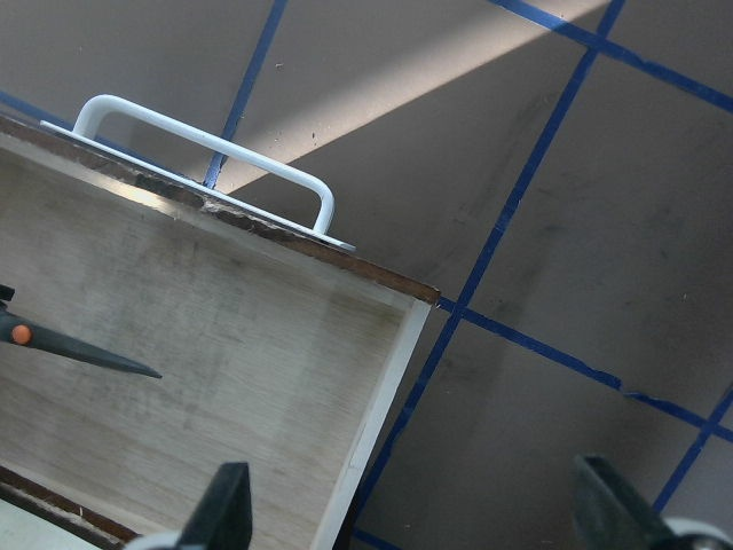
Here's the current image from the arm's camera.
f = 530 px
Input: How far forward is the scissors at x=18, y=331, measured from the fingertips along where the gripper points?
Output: ~15.9 cm.
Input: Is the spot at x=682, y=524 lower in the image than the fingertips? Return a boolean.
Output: True.
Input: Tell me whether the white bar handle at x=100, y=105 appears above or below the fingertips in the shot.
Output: Above.
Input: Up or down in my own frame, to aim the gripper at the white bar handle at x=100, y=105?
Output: Up.
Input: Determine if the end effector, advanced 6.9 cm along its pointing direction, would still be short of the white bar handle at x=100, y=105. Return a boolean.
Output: True
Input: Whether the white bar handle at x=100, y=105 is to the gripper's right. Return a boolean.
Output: False
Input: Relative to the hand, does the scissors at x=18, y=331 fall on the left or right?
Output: Left.
